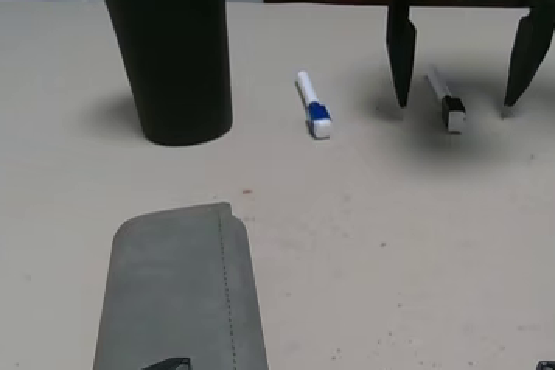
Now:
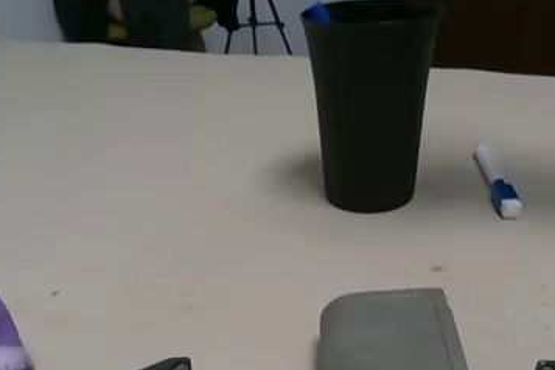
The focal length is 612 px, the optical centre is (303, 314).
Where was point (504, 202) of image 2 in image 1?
[316, 123]
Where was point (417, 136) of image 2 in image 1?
[224, 61]
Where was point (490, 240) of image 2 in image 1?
[301, 160]
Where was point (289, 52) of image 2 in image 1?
hidden
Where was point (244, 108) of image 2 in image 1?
[68, 52]
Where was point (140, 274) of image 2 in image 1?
out of view
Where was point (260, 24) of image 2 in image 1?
out of view
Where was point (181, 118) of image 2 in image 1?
out of view
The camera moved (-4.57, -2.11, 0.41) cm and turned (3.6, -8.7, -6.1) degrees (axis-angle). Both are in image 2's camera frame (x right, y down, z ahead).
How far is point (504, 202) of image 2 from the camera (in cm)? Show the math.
In image 1: (316, 123)
Lens distortion: small
Corrected for the turn = (316, 123) rotated by (-3.6, 8.7, 6.1) degrees = (427, 169)
Shift in x = 427 - 504 = -77 px
Pixels from centre = 427 - 303 = 124 px
Depth = (focal length * move right - pixels from centre * move ahead) / shift = (612 * (-4.57) - 124 * 0.41) / (-77) = (-2796.84 - 50.84) / (-77) = -2847.68 / (-77) = 37.0 cm
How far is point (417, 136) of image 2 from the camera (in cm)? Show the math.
In image 1: (224, 61)
Lens distortion: small
Corrected for the turn = (224, 61) rotated by (-3.6, 8.7, 6.1) degrees = (342, 104)
Shift in x = 342 - 417 = -75 px
Pixels from centre = 342 - 303 = 39 px
Depth = (focal length * move right - pixels from centre * move ahead) / shift = (612 * (-4.57) - 39 * 0.41) / (-75) = (-2796.84 - 15.99) / (-75) = -2812.83 / (-75) = 37.5 cm
